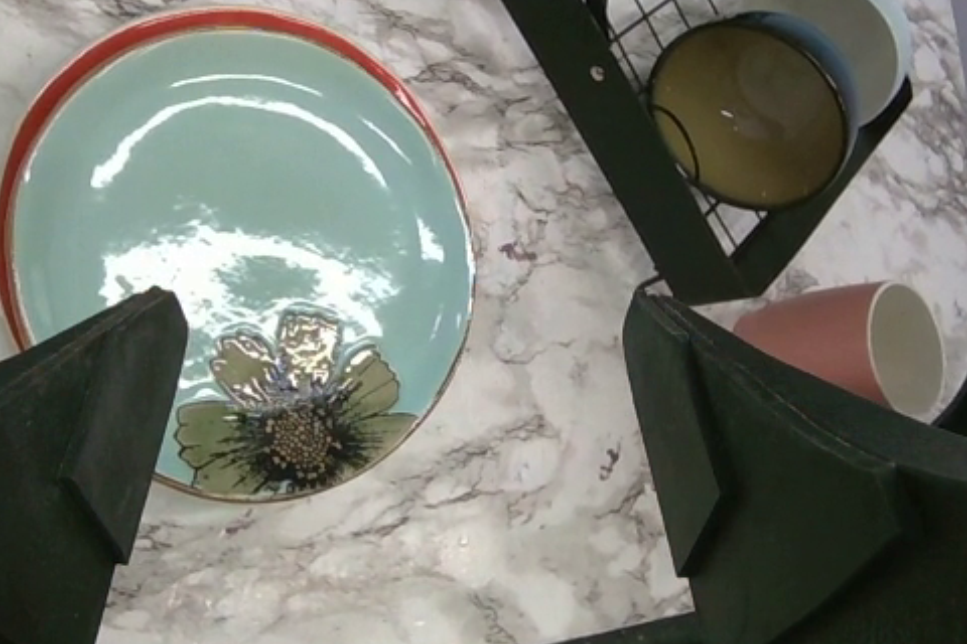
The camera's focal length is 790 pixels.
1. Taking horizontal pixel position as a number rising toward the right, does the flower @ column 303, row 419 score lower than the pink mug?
Yes.
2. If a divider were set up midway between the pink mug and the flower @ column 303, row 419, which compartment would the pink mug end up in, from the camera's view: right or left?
Right.
